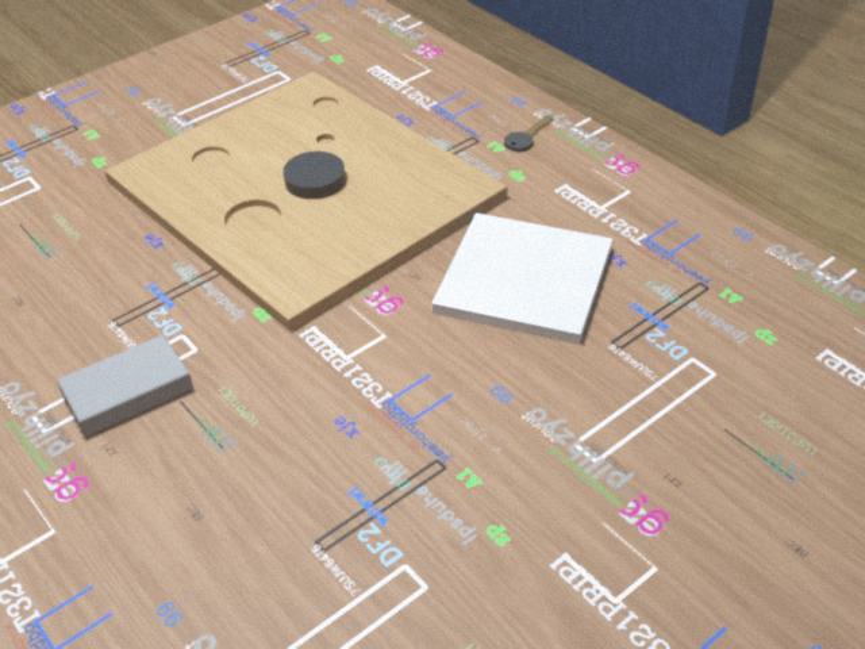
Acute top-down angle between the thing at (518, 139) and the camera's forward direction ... 41 deg
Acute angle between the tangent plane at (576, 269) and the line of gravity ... 90 deg
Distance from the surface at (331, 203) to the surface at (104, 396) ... 9 inches
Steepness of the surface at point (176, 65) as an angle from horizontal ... 0 deg
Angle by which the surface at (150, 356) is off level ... 0 deg
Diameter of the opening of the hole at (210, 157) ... 1 inch
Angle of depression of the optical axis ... 44 deg
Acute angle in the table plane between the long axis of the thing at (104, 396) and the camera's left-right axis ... 33 deg
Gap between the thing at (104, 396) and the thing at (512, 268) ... 6 inches
